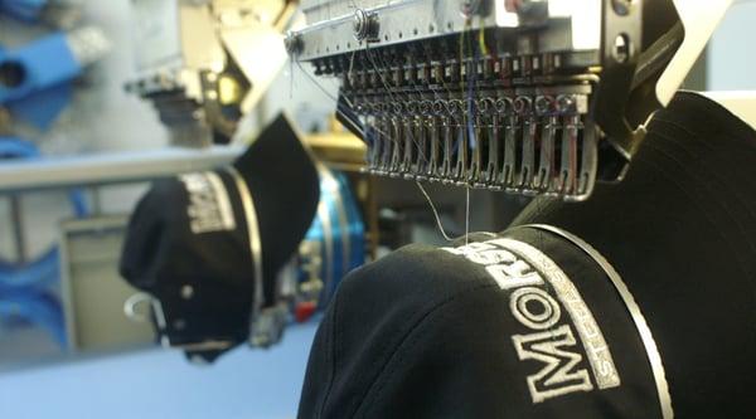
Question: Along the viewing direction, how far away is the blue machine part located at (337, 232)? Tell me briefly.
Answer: 113.9 centimetres.

